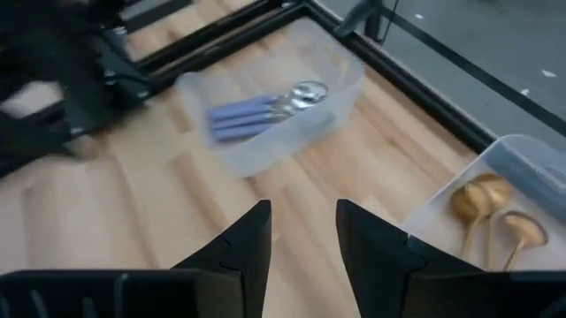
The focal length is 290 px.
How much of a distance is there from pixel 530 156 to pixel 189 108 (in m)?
0.418

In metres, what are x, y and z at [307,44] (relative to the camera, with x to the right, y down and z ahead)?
(0.043, -0.188, 0.466)

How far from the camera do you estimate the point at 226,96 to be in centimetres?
43.6

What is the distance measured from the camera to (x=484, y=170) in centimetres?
33.0

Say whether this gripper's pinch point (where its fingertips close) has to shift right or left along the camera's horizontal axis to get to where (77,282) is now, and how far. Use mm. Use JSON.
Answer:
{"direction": "left", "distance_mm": 35}

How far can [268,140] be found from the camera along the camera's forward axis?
1.051 feet

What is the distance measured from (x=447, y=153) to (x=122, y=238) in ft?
1.340

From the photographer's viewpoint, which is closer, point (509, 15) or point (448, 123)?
point (448, 123)

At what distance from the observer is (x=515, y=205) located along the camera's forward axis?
306mm

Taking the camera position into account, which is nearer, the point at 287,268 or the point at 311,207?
the point at 287,268

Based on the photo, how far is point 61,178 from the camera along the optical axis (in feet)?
1.317

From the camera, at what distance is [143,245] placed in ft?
1.116

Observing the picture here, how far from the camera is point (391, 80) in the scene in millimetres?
406

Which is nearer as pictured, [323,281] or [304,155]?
[323,281]

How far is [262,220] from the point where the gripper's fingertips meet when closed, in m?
0.029

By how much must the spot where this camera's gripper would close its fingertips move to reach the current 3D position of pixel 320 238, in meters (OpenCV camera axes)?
(0.033, 0.067, 0.210)

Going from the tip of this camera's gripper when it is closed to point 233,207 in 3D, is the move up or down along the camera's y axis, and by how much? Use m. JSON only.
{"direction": "down", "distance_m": 0.038}

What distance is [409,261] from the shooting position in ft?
0.205

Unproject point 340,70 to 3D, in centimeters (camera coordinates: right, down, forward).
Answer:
(8.9, -13.6, 43.3)

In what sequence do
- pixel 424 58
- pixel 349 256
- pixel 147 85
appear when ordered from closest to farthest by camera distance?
pixel 349 256, pixel 147 85, pixel 424 58

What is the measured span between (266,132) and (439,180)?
8.17 inches

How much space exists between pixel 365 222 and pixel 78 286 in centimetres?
7.1

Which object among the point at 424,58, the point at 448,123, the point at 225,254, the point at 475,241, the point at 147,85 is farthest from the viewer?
the point at 424,58

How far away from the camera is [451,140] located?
0.355 m

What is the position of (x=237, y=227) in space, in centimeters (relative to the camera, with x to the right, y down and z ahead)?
(-1.2, 1.8, 7.9)

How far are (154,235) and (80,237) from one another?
0.098 metres

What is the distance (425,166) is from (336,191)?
11.1cm
